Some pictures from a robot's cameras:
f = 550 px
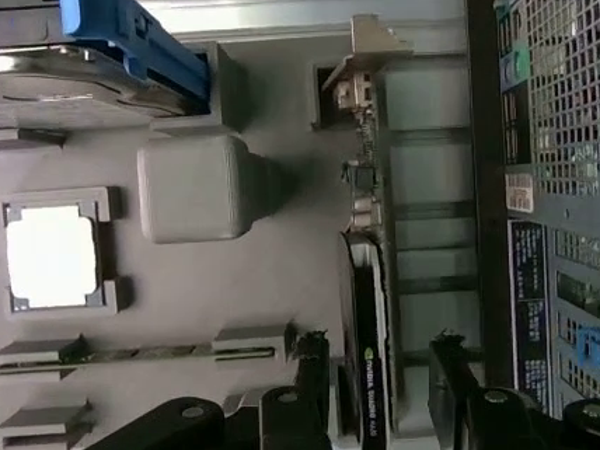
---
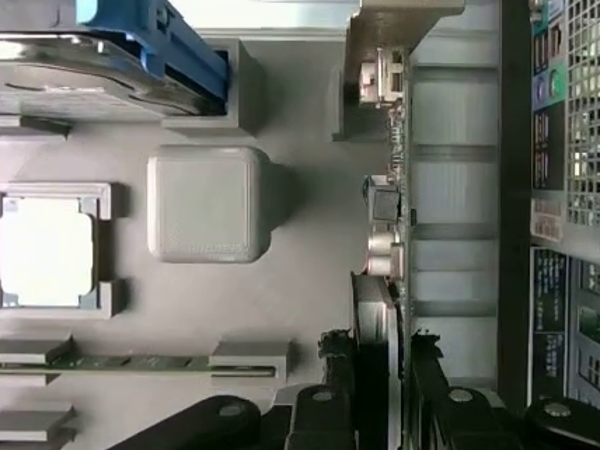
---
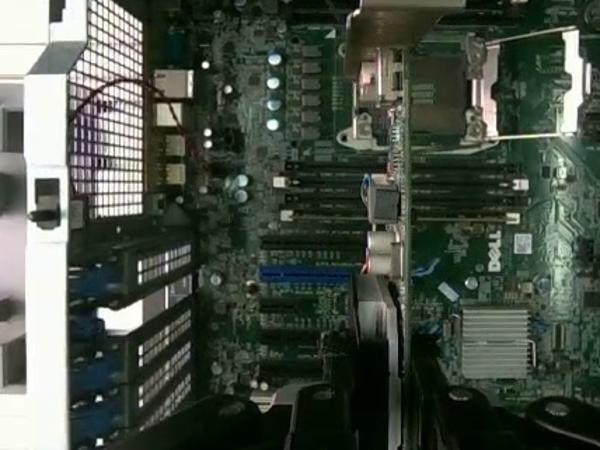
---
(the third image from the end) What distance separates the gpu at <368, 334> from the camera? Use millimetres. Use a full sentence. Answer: The image puts the gpu at <368, 334> at a depth of 218 mm.
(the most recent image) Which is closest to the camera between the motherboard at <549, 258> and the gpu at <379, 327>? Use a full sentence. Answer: Depth-wise, of the motherboard at <549, 258> and the gpu at <379, 327>, the nearer is the gpu.
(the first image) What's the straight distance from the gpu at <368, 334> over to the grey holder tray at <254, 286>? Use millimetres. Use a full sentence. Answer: The distance of the gpu at <368, 334> from the grey holder tray at <254, 286> is about 95 mm.
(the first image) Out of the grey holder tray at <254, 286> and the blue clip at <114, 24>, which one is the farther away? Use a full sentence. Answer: Of the grey holder tray at <254, 286> and the blue clip at <114, 24>, the one sitting further away is the grey holder tray.
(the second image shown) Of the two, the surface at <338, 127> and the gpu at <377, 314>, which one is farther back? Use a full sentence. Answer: When the surface at <338, 127> and the gpu at <377, 314> are compared by camera distance, the farther is the surface at <338, 127>.
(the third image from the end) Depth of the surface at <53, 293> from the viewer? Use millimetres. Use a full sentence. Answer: From the lens, the surface at <53, 293> is about 290 mm away.
